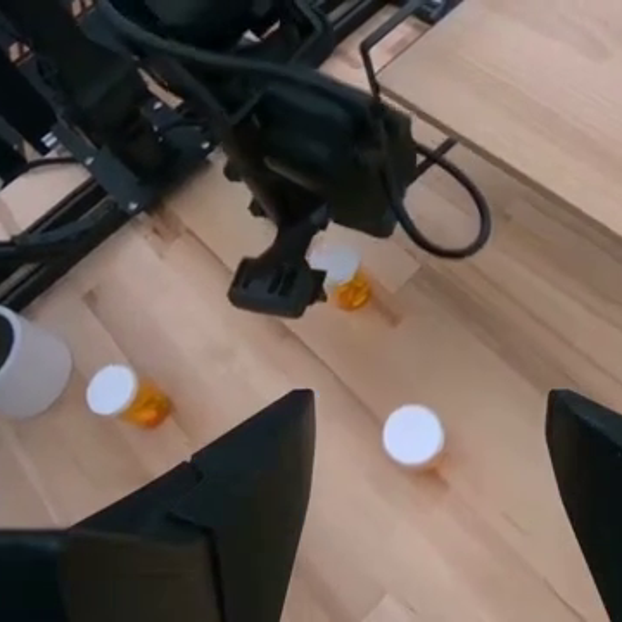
### To centre the white cap @ (413,437) in the photo, should the camera be panned right or left?
right

### To drag the white cap @ (413,437) toward the middle of the image, which side of it do you hold, left or right?
left

